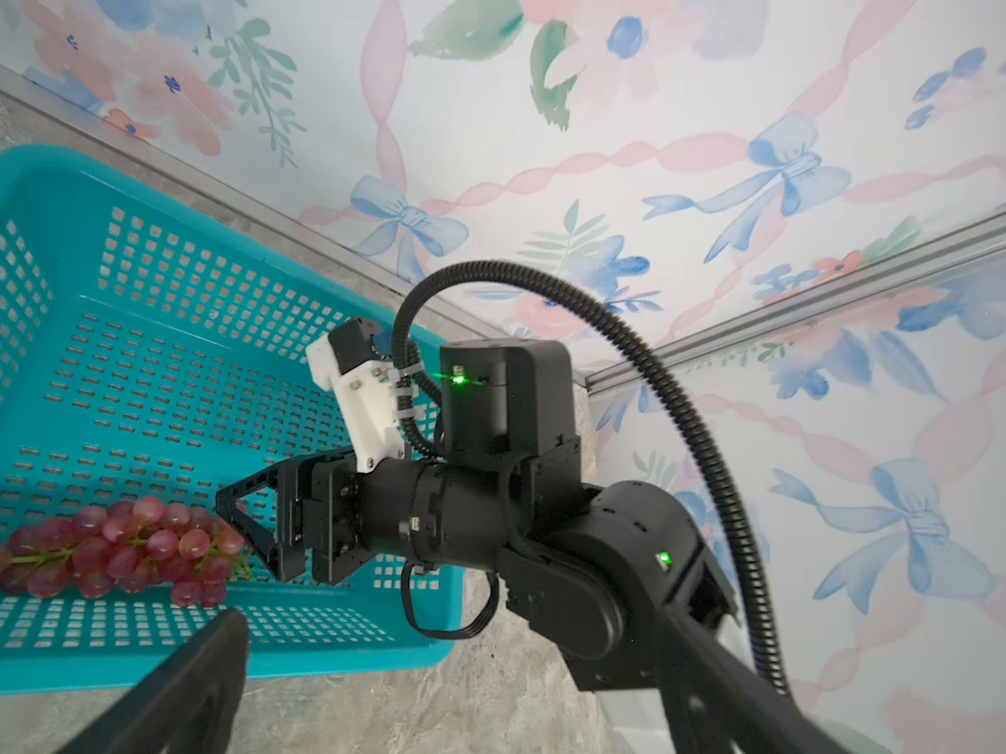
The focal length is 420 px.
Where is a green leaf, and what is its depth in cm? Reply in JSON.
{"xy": [472, 29], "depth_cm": 32.9}
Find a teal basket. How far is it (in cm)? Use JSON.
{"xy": [87, 333], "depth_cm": 31.3}
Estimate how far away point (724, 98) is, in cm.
37.6
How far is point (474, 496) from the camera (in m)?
0.210
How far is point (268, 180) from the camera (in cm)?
44.2
